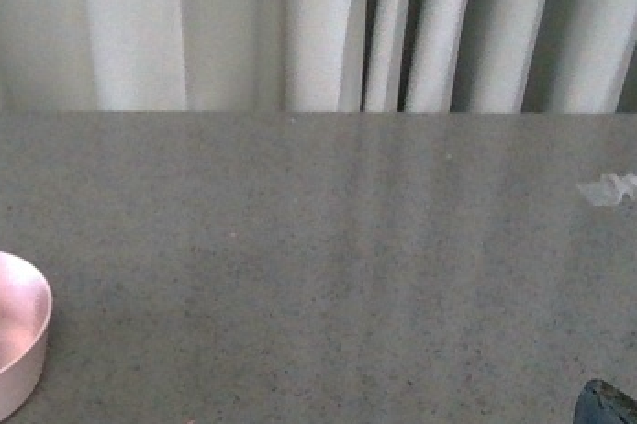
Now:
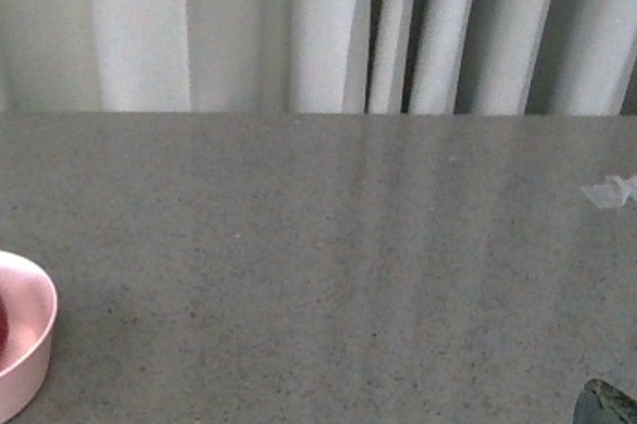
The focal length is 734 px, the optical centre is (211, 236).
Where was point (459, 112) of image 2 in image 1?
[456, 110]
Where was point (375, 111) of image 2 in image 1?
[371, 108]
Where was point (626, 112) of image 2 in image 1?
[623, 110]
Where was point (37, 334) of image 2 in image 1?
[32, 335]
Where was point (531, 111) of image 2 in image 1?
[527, 108]
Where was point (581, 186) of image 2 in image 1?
[577, 184]
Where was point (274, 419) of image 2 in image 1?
[268, 418]
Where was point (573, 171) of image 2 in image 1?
[569, 169]
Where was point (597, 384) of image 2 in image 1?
on the gripper
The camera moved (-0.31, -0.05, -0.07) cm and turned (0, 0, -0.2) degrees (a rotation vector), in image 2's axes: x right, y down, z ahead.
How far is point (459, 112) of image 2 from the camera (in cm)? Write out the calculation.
Match in image 1: (456, 110)
Lens distortion: small
Without the rotation = (456, 110) rotated by (0, 0, 0.2) degrees = (456, 111)
Parallax in x = 456 − 459 = -3 px, too small to triangulate
Estimated depth ≈ 70.2 cm
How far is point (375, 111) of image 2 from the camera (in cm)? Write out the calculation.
Match in image 1: (371, 108)
Lens distortion: small
Without the rotation = (371, 108) rotated by (0, 0, 0.2) degrees = (371, 109)
Parallax in x = 371 − 375 = -4 px, too small to triangulate
Estimated depth ≈ 69.1 cm
